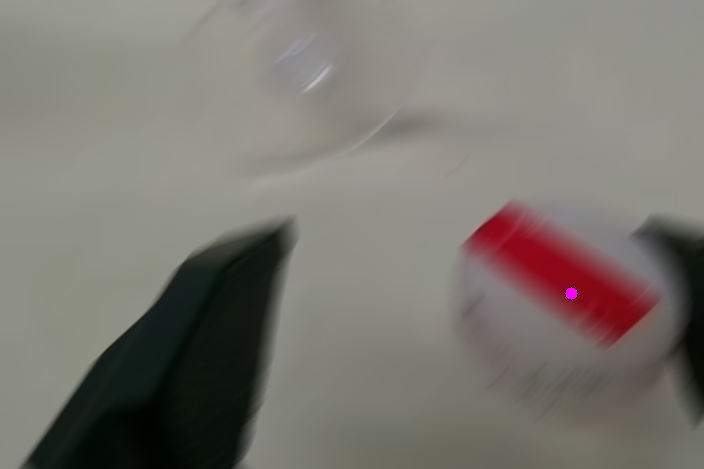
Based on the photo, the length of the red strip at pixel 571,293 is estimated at 27 millimetres.
